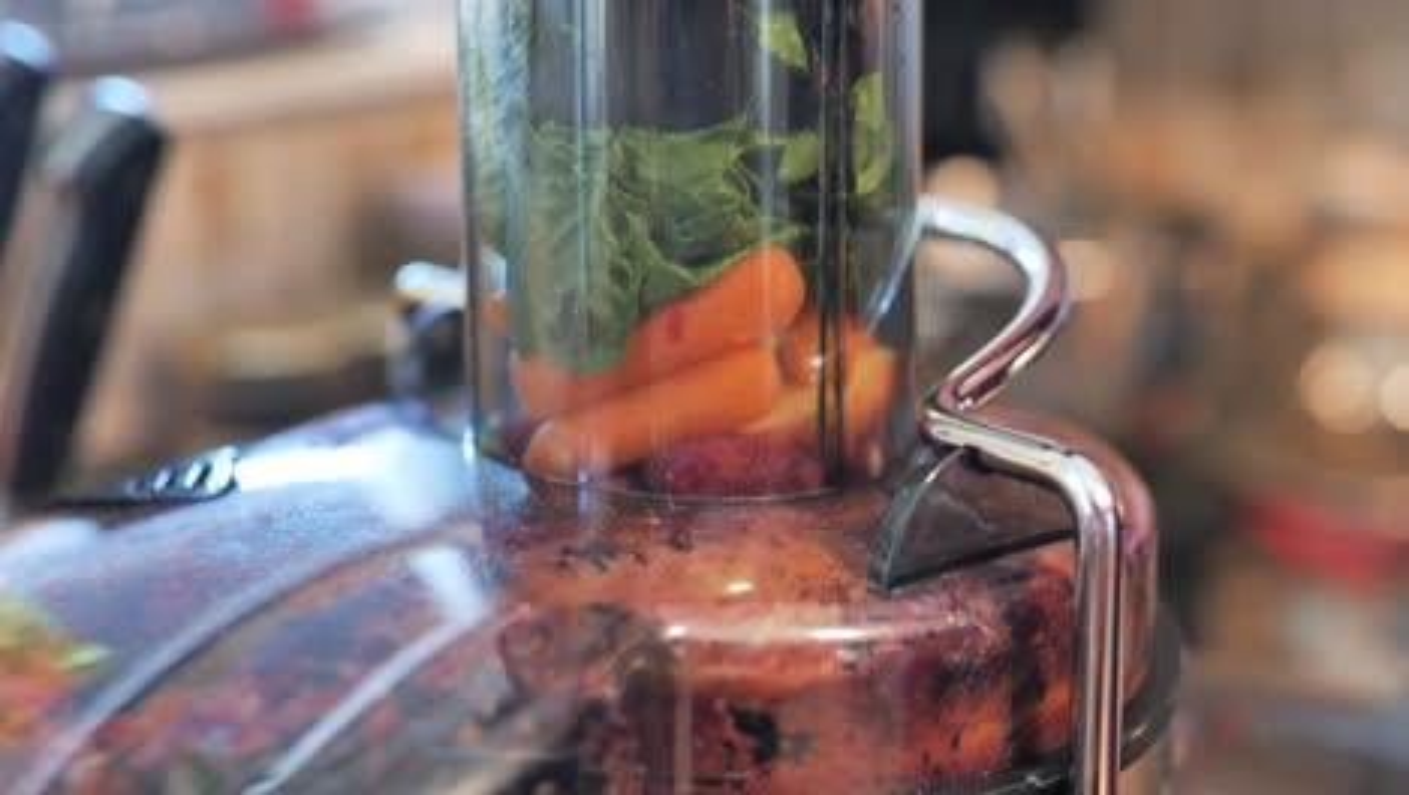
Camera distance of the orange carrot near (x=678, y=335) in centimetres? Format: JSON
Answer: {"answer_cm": 52.0}
